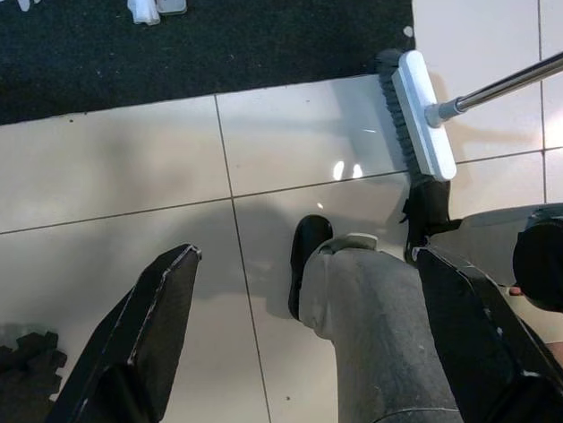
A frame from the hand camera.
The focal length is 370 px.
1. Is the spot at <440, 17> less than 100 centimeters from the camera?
yes
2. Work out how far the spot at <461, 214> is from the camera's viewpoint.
67.7 centimeters
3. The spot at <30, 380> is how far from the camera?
59.0 centimeters
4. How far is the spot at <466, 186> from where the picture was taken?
67.0 centimeters
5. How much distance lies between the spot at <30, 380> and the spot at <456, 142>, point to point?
83.6 centimeters
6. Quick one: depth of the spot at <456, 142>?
65.8 centimeters
